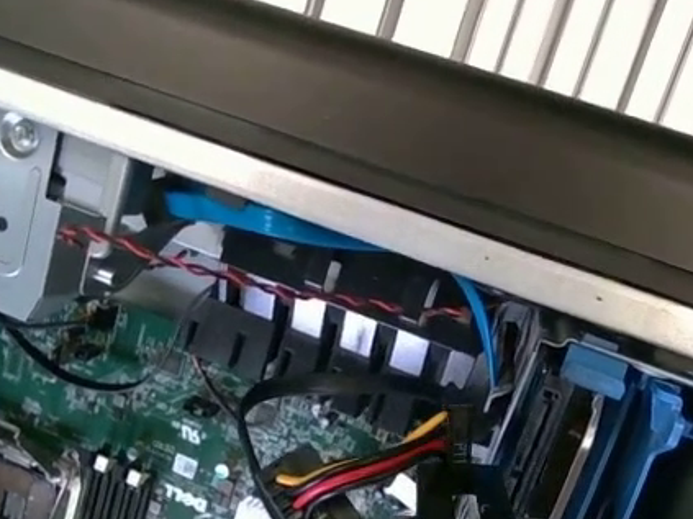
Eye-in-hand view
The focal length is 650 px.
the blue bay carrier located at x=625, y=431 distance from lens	206 mm
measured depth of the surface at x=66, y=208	273 mm
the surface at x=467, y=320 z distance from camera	226 mm
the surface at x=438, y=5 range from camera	330 mm
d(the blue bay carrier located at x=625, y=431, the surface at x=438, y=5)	228 mm
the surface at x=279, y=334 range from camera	260 mm
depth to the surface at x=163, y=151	179 mm
